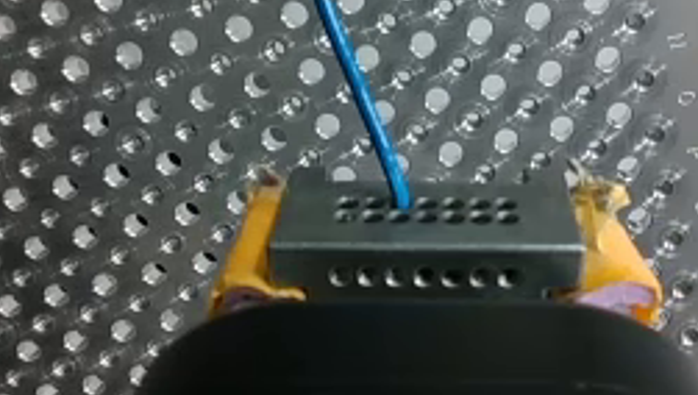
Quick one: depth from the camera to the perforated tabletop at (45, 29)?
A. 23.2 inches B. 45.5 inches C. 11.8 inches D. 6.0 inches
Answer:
C. 11.8 inches
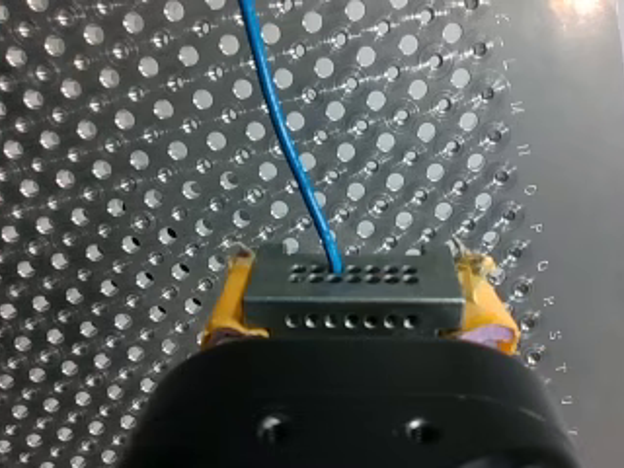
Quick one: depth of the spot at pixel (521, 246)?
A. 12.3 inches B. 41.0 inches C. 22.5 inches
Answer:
A. 12.3 inches
